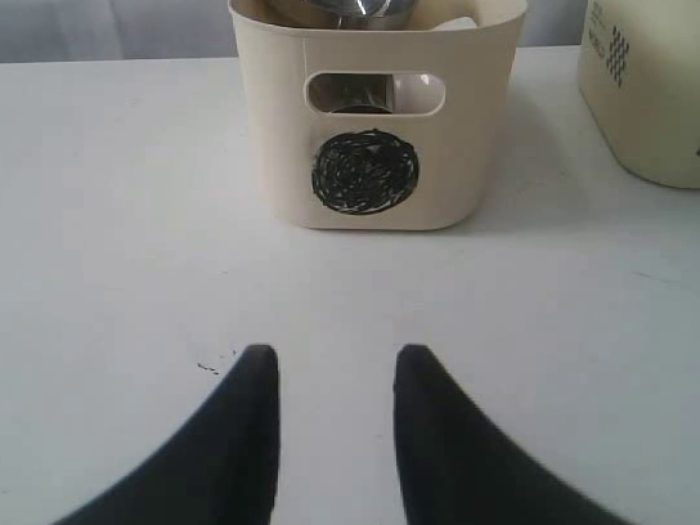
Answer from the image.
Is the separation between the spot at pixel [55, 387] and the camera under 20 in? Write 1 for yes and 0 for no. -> 1
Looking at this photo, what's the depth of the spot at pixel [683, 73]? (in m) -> 0.414 m
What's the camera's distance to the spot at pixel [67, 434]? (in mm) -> 299 mm
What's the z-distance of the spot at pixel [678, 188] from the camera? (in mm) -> 473 mm
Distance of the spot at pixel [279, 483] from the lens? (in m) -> 0.282 m
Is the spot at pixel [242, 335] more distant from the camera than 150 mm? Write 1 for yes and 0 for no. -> 1
